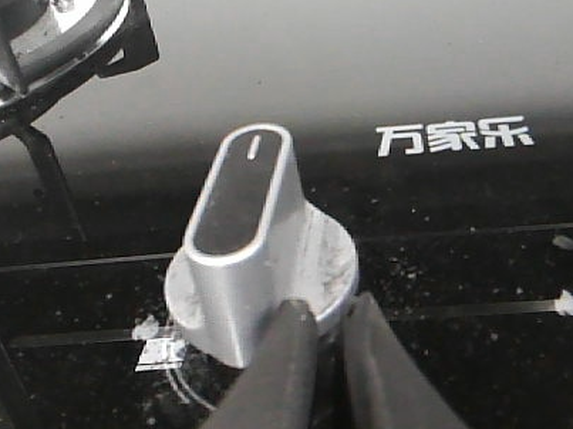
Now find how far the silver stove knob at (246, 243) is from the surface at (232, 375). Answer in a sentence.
From the surface at (232, 375) to the silver stove knob at (246, 243) it is 0.044 m.
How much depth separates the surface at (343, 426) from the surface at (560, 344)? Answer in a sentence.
The surface at (560, 344) sits deeper in the scene than the surface at (343, 426), by 0.050 m.
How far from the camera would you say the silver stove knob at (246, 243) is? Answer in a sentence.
Along the camera's viewing axis, the silver stove knob at (246, 243) is 0.129 m out.
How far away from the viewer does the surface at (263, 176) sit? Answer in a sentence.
The range from the camera to the surface at (263, 176) is 0.143 m.
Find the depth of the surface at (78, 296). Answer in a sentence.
The distance between the lens and the surface at (78, 296) is 0.187 m.
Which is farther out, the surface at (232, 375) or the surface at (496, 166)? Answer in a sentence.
Depth comparison of the surface at (232, 375) and the surface at (496, 166): the farther is the surface at (496, 166).
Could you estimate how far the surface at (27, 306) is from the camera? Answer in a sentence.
The distance between the lens and the surface at (27, 306) is 0.188 m.
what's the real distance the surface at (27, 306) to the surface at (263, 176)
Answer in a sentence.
Going straight from the surface at (27, 306) to the surface at (263, 176) covers 0.082 m.
